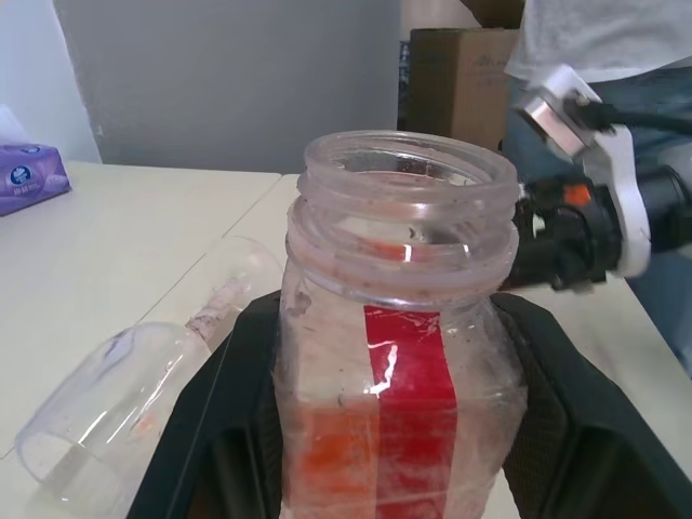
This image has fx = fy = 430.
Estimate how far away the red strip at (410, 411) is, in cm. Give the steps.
True size ≈ 1.1 cm
Edge pixels: (380, 413), (456, 409)
Size in the image = √((456 - 380)² + (413 - 409)²) = 76 px
Depth = focal length · true size / size in the image = 430 · 1.1 / 76 = 6.2 cm
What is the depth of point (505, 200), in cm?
6.6
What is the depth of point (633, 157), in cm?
20.1
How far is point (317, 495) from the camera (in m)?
0.070
